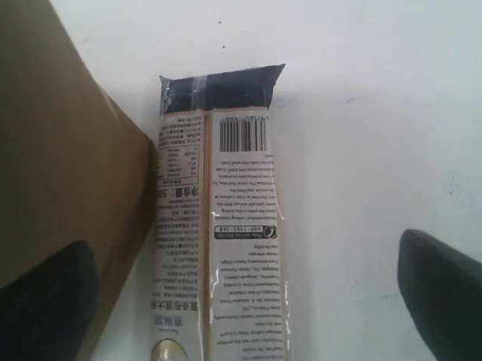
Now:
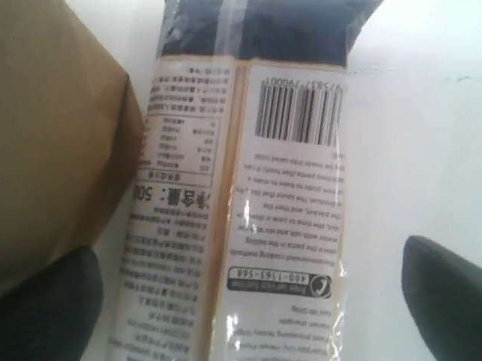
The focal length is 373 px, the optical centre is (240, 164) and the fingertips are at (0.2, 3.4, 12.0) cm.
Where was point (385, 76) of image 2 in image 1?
[303, 105]
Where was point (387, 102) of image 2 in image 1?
[305, 120]
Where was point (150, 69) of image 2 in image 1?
[157, 123]
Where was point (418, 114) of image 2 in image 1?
[326, 125]
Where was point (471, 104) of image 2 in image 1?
[358, 114]
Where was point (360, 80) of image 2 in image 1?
[287, 110]
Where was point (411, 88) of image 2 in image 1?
[320, 110]
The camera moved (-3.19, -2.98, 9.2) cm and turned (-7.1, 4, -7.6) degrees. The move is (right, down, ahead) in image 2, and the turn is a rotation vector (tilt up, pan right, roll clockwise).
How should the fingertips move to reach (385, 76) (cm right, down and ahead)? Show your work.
Match in image 1: (303, 105)
Lens distortion: small
Corrected for the turn = (303, 105) rotated by (7.1, -4, 7.6) degrees = (288, 65)
Parallax in x = 288 - 385 = -97 px
Pixels from centre = 288 - 240 = 48 px
Depth = (focal length · move right - pixels from centre · move ahead) / parallax = (373 · (-3.19) - 48 · 9.2) / (-97) = (-1189.87 - 441.6) / (-97) = -1631.47 / (-97) = 16.8 cm
Right of the camera = (x - centre x) · depth / focal length = (385 - 240) · 16.8 / 373 = 6.5 cm
Down from the camera = (y - centre y) · depth / focal length = (76 - 164) · 16.8 / 373 = -4.0 cm
Offset = (right, down, depth) - fingertips = (6.5, -4.0, 16.8) - (0.2, 3.4, 12.0) = (6.3, -7.4, 4.8) cm
Is that point where the fingertips would close? no
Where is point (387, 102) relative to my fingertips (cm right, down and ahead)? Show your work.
Match in image 1: (305, 120)
Lens distortion: small
Corrected for the turn = (305, 120) rotated by (7.1, -4, 7.6) degrees = (288, 80)
Parallax in x = 288 - 387 = -99 px
Pixels from centre = 288 - 240 = 48 px
Depth = (focal length · move right - pixels from centre · move ahead) / parallax = (373 · (-3.19) - 48 · 9.2) / (-99) = (-1189.87 - 441.6) / (-99) = -1631.47 / (-99) = 16.5 cm
Right of the camera = (x - centre x) · depth / focal length = (387 - 240) · 16.5 / 373 = 6.5 cm
Down from the camera = (y - centre y) · depth / focal length = (102 - 164) · 16.5 / 373 = -2.7 cm
Offset = (right, down, depth) - fingertips = (6.5, -2.7, 16.5) - (0.2, 3.4, 12.0) = (6.3, -6.1, 4.5) cm
Is that point where the fingertips would close? no
